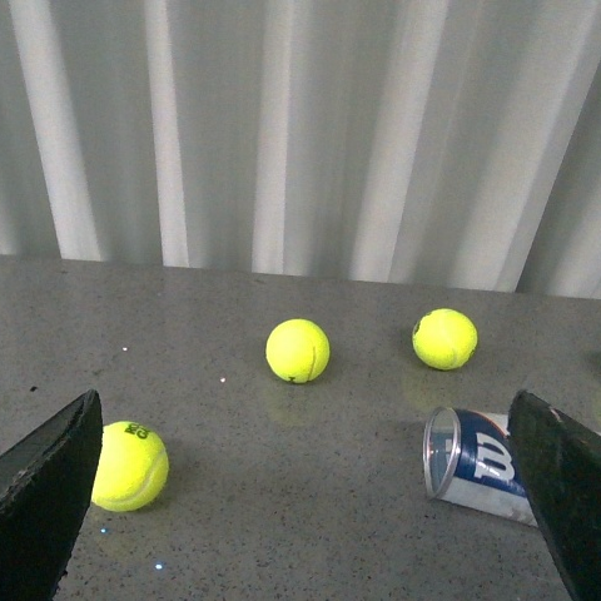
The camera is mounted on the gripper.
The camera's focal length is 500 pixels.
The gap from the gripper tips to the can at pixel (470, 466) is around 0.321 m.
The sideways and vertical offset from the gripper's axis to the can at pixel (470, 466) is 0.151 m to the right and 0.217 m down.
